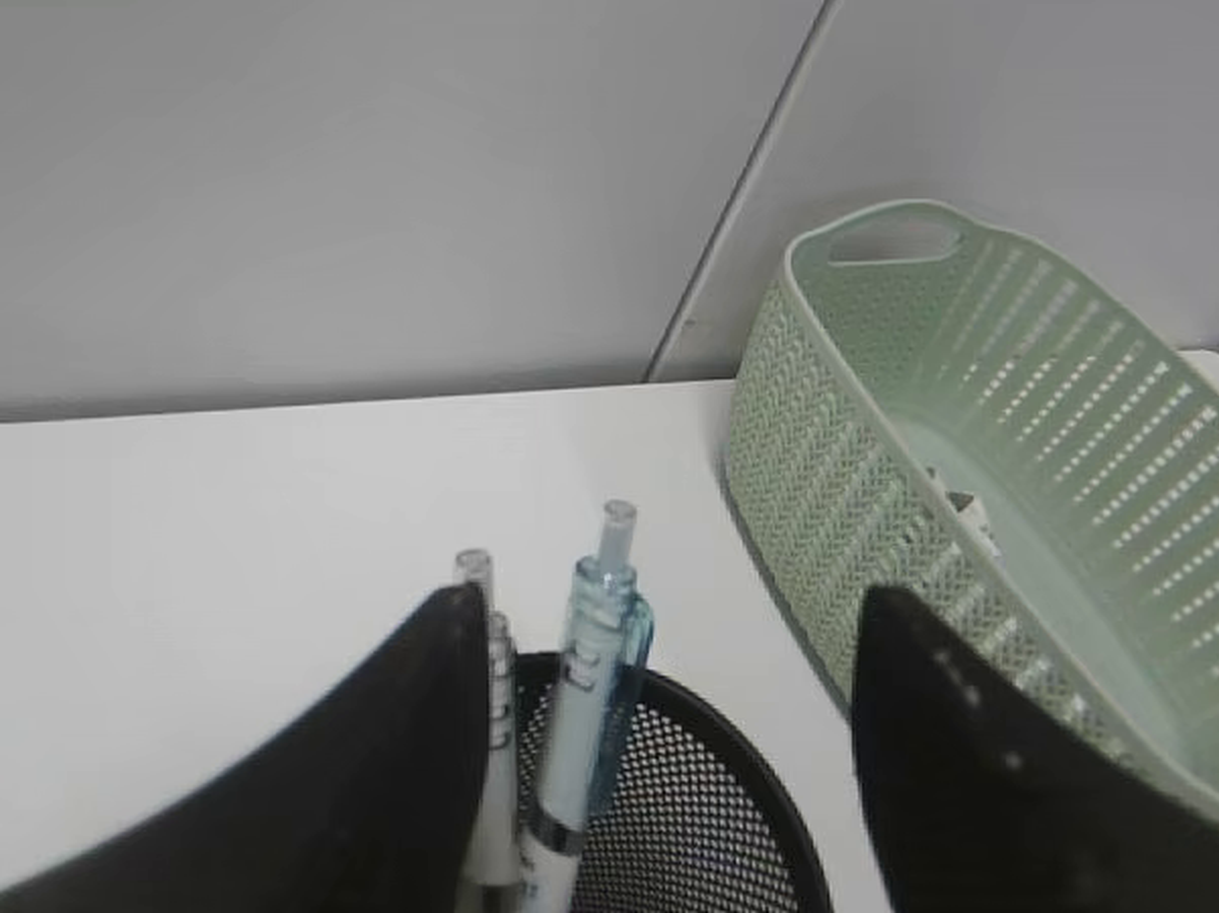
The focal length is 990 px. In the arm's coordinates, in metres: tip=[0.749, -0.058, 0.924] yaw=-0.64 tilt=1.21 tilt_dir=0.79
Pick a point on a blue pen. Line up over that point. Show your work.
Blue pen: pixel (593, 678)
Where the gripper would land: (517, 867)
Offset right in the picture ≈ 0.002 m
Offset up in the picture ≈ 0.016 m
Picture right, in the arm's axes = (cos(yaw), sin(yaw)) = (cos(-0.64), sin(-0.64)) = (0.802, -0.597)
Picture up, in the arm's axes = (-sin(yaw), cos(yaw)) = (0.597, 0.802)
Move = offset right × picture right + offset up × picture up = 0.002 × (0.802, -0.597) + 0.016 × (0.597, 0.802) = (0.011, 0.012) m
Goal = tip + move = (0.749, -0.058) + (0.011, 0.012) = (0.760, -0.046) m
Distance to move = √(0.011² + 0.012²) = 0.016 m
Lined up to begin with (within 0.02 m)? 0.016 < 0.02, so yes
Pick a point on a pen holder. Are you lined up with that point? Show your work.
Pen holder: pixel (755, 802)
Where the gripper would land: (517, 867)
Offset right in the picture ≈ 0.039 m
Offset up in the picture ≈ 0.013 m
Picture right, in the arm's axes = (cos(yaw), sin(yaw)) = (cos(-0.64), sin(-0.64)) = (0.802, -0.597)
Picture up, in the arm's axes = (-sin(yaw), cos(yaw)) = (0.597, 0.802)
Move = offset right × picture right + offset up × picture up = 0.039 × (0.802, -0.597) + 0.013 × (0.597, 0.802) = (0.039, -0.013) m
Goal = tip + move = (0.749, -0.058) + (0.039, -0.013) = (0.788, -0.071) m
Distance to move = √(0.039² + (-0.013)²) = 0.041 m
Lined up (within 0.02 m)? 0.041 ≥ 0.02, so no
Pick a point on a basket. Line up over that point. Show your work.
Basket: pixel (956, 427)
Where the gripper would land: (517, 867)
Offset right in the picture ≈ 0.182 m
Offset up in the picture ≈ 0.229 m
Picture right, in the arm's axes = (cos(yaw), sin(yaw)) = (cos(-0.64), sin(-0.64)) = (0.802, -0.597)
Picture up, in the arm's axes = (-sin(yaw), cos(yaw)) = (0.597, 0.802)
Move = offset right × picture right + offset up × picture up = 0.182 × (0.802, -0.597) + 0.229 × (0.597, 0.802) = (0.283, 0.075) m
Goal = tip + move = (0.749, -0.058) + (0.283, 0.075) = (1.032, 0.017) m
Distance to move = √(0.283² + 0.075²) = 0.293 m
Lined up to begin with (within 0.02 m)? 0.293 ≥ 0.02, so no
